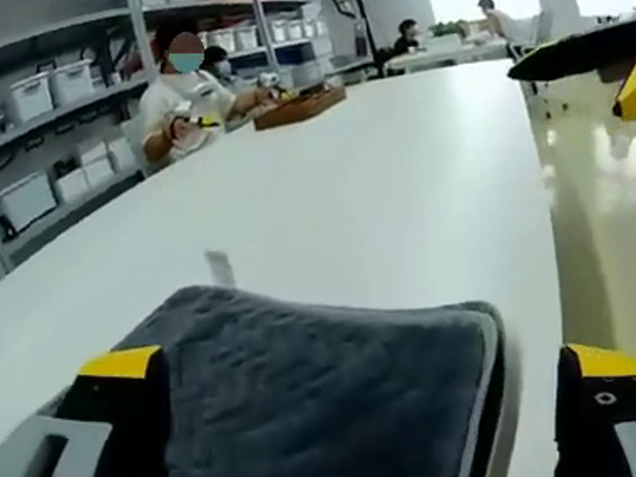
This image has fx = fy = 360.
Input: Taking depth into account, what's the distance between the white table at x=384, y=189 and the towel at x=318, y=441? Reply in plain English.
Output: Estimated: 13.4 inches.
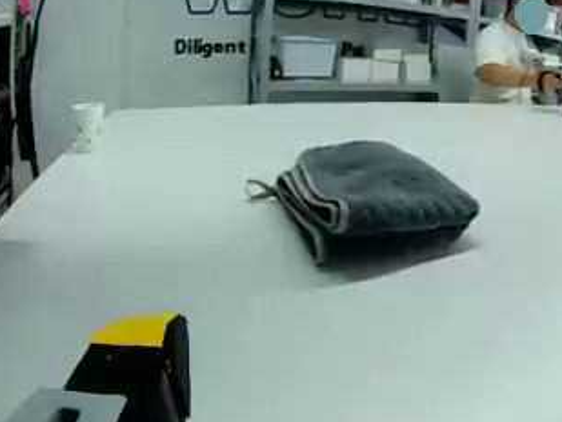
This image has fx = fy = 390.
Input: Taking depth into account, what's the distance between the folded grey towel at x=375, y=197 and pixel x=100, y=51? Reply in plain English.
Output: Estimated: 107.4 inches.
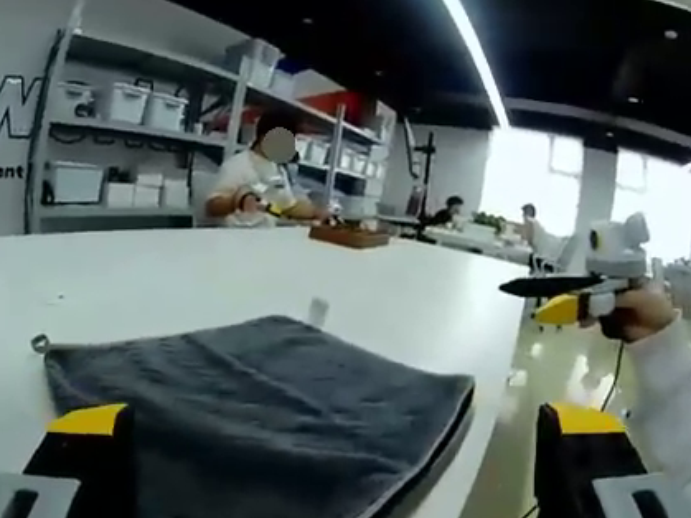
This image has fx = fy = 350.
Input: Taking depth into account, what's the distance between pixel x=350, y=241 and pixel x=406, y=271? Reply in plain English.
Output: Estimated: 15.9 inches.
